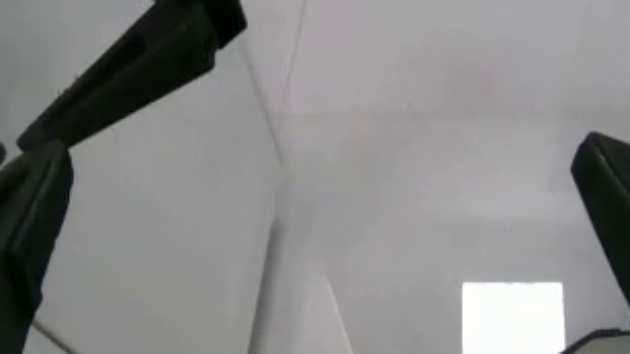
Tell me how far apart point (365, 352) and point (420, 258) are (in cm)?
14.6

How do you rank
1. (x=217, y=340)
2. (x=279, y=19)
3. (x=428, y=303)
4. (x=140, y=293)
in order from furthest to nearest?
(x=279, y=19) → (x=428, y=303) → (x=217, y=340) → (x=140, y=293)

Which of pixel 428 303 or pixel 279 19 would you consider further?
pixel 279 19

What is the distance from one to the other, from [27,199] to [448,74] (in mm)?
993

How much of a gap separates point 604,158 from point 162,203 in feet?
1.563

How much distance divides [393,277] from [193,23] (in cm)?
67.7

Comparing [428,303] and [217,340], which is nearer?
[217,340]

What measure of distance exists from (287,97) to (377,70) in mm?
149

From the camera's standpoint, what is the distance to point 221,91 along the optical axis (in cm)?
70.7

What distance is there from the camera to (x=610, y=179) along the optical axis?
11.8 cm

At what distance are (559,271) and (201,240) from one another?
468 millimetres

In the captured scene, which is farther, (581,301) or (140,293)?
(581,301)

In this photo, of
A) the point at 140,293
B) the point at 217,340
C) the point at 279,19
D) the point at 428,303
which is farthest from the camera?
the point at 279,19

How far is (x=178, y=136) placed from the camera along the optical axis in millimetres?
601

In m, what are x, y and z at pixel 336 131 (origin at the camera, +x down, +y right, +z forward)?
(-0.067, 0.031, 1.020)

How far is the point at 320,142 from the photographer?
39.93 inches

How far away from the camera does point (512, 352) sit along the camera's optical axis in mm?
798

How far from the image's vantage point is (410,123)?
1010 millimetres

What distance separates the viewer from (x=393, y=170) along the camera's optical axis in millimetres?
965

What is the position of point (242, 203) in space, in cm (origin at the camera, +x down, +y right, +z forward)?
(3.0, -8.1, 74.3)

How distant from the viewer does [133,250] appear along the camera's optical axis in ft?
1.679

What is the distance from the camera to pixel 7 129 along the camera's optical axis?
1.248 feet

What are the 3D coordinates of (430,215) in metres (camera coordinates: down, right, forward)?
(0.053, 0.155, 0.915)
